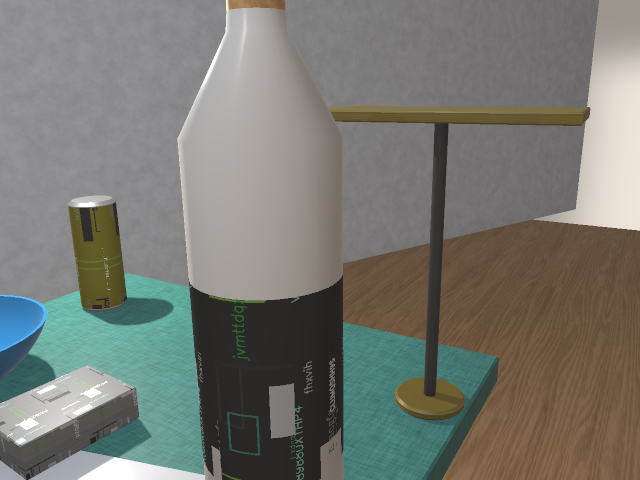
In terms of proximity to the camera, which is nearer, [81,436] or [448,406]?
[81,436]

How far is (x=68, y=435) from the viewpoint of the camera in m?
0.401

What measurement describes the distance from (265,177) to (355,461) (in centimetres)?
23.7

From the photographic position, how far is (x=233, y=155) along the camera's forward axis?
260 mm

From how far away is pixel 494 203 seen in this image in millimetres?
4157

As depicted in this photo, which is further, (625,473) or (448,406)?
(625,473)

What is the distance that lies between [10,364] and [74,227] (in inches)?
8.00

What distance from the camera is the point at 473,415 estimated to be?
48.2 centimetres

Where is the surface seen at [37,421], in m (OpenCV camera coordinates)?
(-0.204, 0.131, 0.400)

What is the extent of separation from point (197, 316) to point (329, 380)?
8.1 cm

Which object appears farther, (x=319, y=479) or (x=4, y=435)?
(x=4, y=435)

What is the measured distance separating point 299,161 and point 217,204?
45 mm

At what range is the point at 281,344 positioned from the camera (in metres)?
0.286

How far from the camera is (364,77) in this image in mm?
3227

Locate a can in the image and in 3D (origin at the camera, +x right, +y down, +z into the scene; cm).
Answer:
(97, 252), at (-26.0, 1.5, 64.8)

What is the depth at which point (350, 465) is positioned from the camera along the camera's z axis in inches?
15.47

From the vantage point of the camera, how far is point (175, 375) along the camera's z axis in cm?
51.9

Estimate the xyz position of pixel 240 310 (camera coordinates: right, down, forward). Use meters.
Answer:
(-0.040, 0.036, 0.281)
